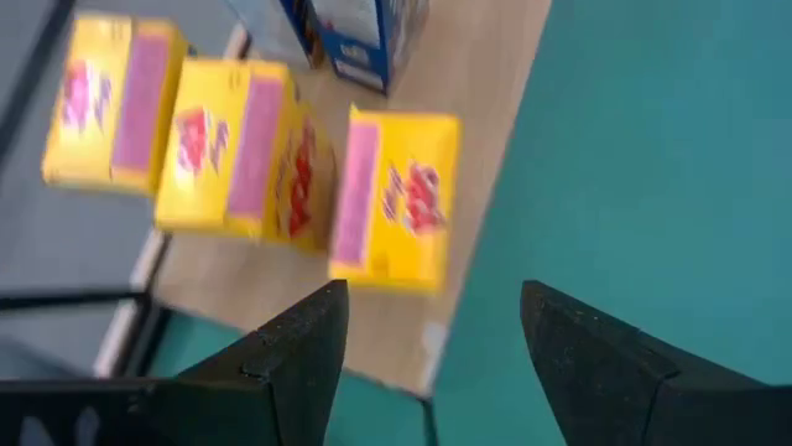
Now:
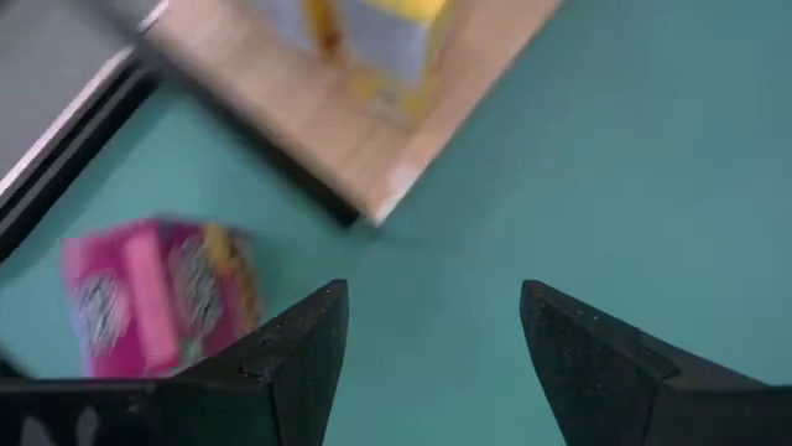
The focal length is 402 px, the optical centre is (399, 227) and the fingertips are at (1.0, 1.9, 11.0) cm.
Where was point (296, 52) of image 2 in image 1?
[294, 258]
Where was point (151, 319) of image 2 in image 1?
out of view
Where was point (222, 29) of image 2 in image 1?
[218, 260]
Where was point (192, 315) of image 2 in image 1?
out of view
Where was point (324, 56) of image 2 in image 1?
[321, 255]
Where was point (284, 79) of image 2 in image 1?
[288, 285]
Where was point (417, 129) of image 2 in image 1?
[430, 290]
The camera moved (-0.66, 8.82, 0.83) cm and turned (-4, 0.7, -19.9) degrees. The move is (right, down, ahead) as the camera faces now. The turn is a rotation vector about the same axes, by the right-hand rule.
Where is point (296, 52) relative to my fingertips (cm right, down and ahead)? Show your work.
Same point in image 1: (294, 258)
Lens distortion: small
With the camera's turn undone = (294, 258) rotated by (4, -0.7, 19.9) degrees = (289, 192)
Disparity in y = 192 − 52 = 140 px
Pixels from centre = 192 − 227 = -35 px
Depth = (focal length × move down − pixels from centre × move ahead) ÷ disparity = (402 × 8.82 − (-35) × 0.83) ÷ 140 = (3545.64 − (-29.05)) ÷ 140 = 3574.69 ÷ 140 = 25.5 cm
Right of the camera = (x − centre x) × depth ÷ focal length = (296 − 399) × 25.5 ÷ 402 = -6.5 cm
Down from the camera = (y − centre y) × depth ÷ focal length = (52 − 227) × 25.5 ÷ 402 = -11.1 cm
Offset = (right, down, depth) − fingertips = (-6.5, -11.1, 25.5) − (1.0, 1.9, 11.0) = (-7.5, -13.0, 14.5) cm
If I closed now, would that point be between the fingertips? no
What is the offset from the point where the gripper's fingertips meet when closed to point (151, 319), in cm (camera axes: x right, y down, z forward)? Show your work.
Same point in image 1: out of view, so can't triangulate
Estimated depth ≈ 17.1 cm
Right of the camera ≈ -10.7 cm
Down from the camera ≈ 3.9 cm
Offset = (right, down, depth) − fingertips = (-10.7, 3.9, 17.1) − (1.0, 1.9, 11.0) = (-11.7, 2.0, 6.1) cm
If I closed now, would that point be between the fingertips? no
